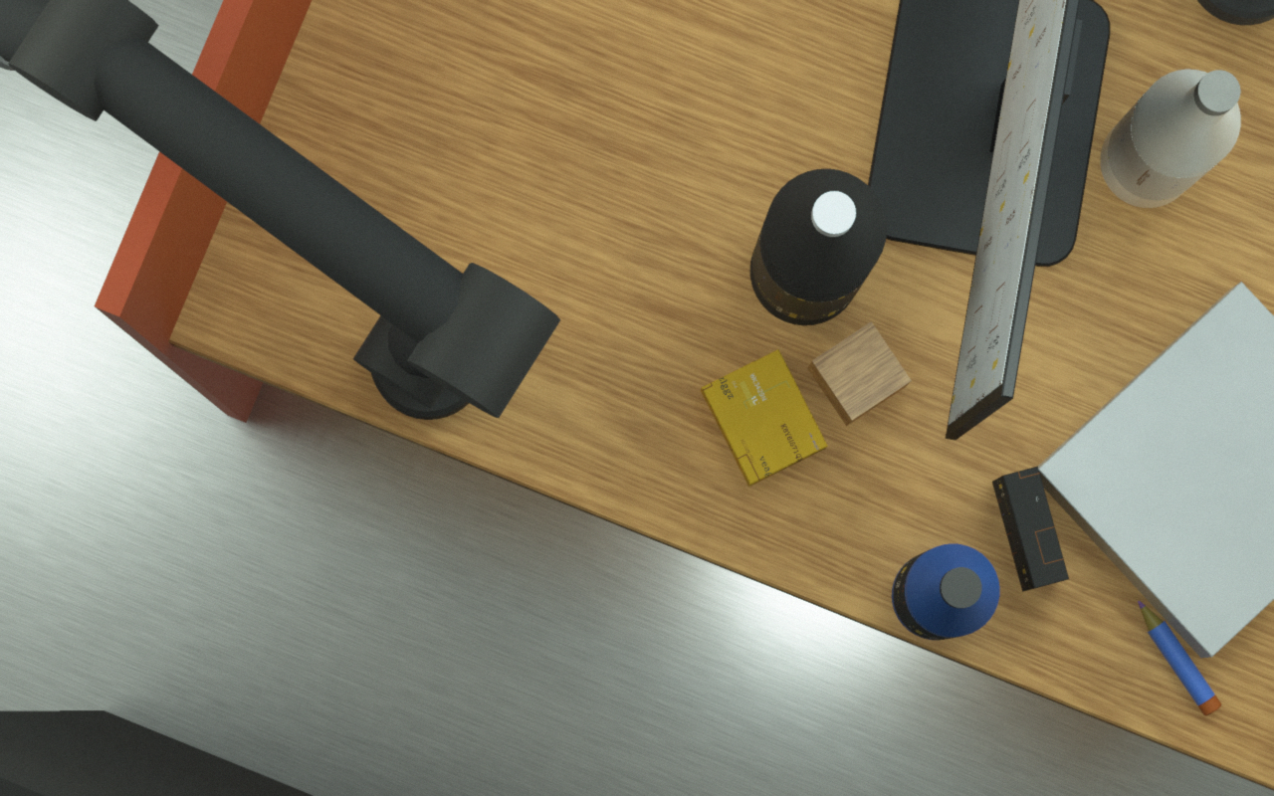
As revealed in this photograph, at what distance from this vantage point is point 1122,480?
257.0 centimetres

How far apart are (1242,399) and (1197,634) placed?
18.6cm

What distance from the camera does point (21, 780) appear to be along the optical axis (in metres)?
2.115

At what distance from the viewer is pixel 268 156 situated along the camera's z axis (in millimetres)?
2127

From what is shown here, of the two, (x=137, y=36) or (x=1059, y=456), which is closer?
(x=137, y=36)

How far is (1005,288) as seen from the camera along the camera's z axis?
7.304 ft

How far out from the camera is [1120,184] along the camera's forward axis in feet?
8.533

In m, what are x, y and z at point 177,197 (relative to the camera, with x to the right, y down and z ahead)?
(-0.334, -0.146, 2.408)

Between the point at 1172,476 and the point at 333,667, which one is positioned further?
the point at 333,667

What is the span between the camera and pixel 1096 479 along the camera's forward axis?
101.17 inches

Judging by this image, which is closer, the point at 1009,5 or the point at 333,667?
the point at 1009,5

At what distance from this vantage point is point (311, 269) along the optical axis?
2.623 metres

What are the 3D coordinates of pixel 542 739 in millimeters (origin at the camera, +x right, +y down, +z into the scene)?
(-92, 333, 3229)

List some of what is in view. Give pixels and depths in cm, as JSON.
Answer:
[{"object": "box", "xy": [1030, 528], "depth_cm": 254.3}, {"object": "marker", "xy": [1180, 662], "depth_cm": 258.9}]

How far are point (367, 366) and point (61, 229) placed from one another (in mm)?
921

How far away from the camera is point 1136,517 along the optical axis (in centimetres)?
256.7

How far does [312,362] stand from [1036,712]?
3.147 feet

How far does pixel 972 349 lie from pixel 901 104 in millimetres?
326
